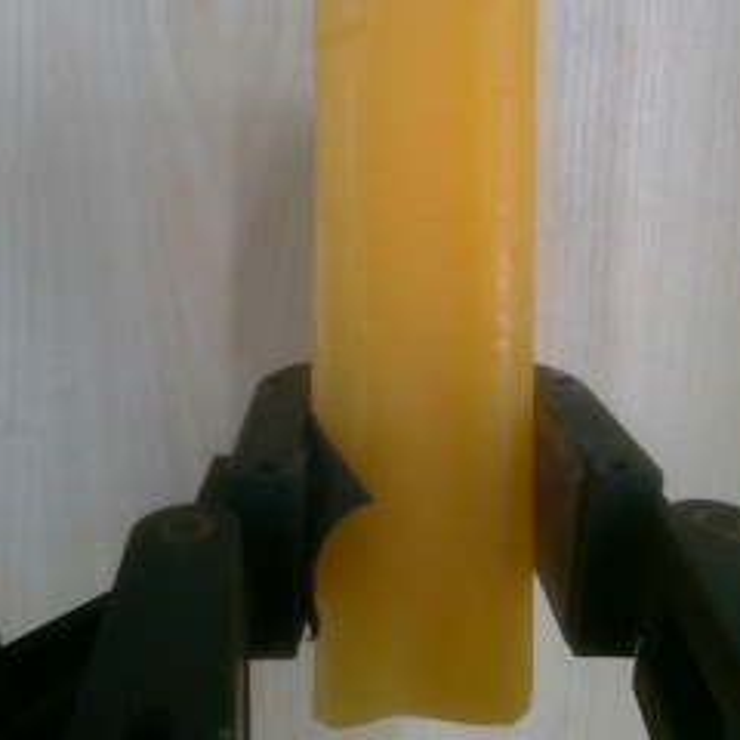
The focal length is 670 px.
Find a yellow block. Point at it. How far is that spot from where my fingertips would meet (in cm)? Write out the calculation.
Where the fingertips would meet: at (406, 408), depth: about 11.2 cm
Yellow block: at (423, 217), depth: about 8.4 cm
Forward = object depth - fingertip depth = 8.4 - 11.2 = -2.8 cm
Right of the fingertips: about 0.0 cm
Down from the fingertips: about -2.6 cm
Straight-line distance = sqrt(forward^2 + right^2 + down^2) = sqrt((-2.8)^2 + 0.0^2 + (-2.6)^2) = 3.8 cm
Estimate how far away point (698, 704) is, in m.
0.061
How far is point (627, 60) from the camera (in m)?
0.151
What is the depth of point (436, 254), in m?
0.084
